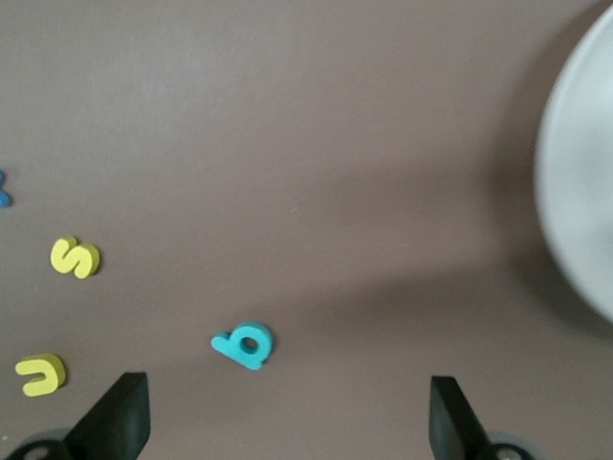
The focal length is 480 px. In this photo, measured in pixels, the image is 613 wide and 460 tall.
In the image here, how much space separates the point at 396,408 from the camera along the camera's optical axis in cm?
28.9

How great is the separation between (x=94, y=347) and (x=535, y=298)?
262mm

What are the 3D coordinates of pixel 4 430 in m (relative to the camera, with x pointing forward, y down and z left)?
(0.318, 0.129, 0.194)

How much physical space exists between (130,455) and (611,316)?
22.9cm

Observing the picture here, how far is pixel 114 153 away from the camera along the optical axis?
26.9 centimetres

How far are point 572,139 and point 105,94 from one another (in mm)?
248

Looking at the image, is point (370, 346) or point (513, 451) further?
point (370, 346)

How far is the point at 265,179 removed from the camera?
0.265 metres

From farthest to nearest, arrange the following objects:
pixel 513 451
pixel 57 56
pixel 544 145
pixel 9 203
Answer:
pixel 9 203
pixel 57 56
pixel 544 145
pixel 513 451

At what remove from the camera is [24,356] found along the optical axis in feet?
0.999

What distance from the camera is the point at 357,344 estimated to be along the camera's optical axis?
28.2 centimetres

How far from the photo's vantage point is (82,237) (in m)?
0.282

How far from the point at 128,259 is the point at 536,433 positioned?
0.263 metres

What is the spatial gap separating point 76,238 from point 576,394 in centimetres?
30.6

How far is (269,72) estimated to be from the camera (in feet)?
0.825

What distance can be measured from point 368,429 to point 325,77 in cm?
20.8

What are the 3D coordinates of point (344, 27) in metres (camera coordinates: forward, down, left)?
(0.243, -0.104, -0.020)

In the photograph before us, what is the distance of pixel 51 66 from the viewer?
10.30 inches

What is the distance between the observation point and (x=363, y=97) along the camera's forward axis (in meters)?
0.250

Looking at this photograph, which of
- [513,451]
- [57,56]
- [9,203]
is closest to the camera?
[513,451]

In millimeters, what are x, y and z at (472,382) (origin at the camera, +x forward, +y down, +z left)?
(280, 89, -98)

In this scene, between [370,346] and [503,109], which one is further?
[370,346]

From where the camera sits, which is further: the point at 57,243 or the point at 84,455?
the point at 57,243
